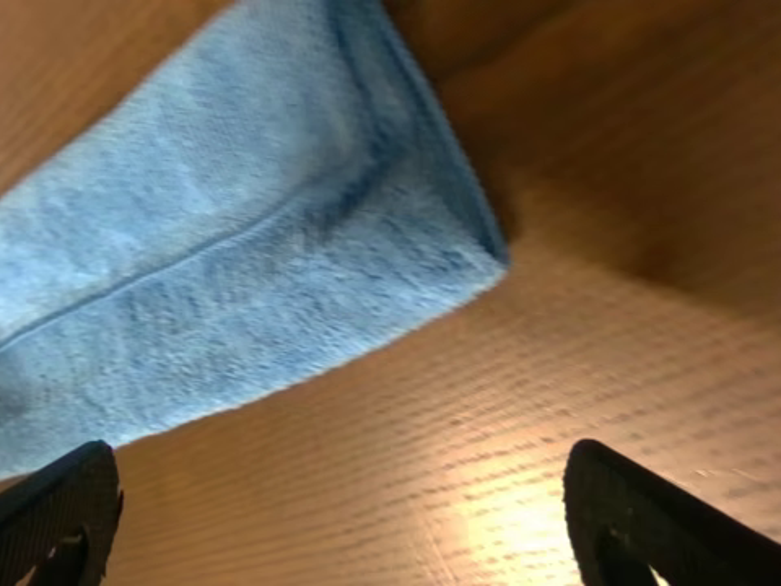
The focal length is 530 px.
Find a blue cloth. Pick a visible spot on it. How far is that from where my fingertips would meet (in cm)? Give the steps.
Where the fingertips would meet: at (332, 484), depth ≈ 9.5 cm
Blue cloth: at (253, 228), depth ≈ 16.4 cm
Ahead = object depth - fingertip depth = 16.4 - 9.5 = 6.9 cm
Right of the fingertips ≈ -2.5 cm
Down from the fingertips ≈ -5.4 cm
Total distance = √(ahead² + right² + down²) = √(6.9² + (-2.5)² + (-5.4)²) = 9.1 cm
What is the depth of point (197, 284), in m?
0.179
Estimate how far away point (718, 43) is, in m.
0.120
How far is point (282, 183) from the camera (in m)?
0.156
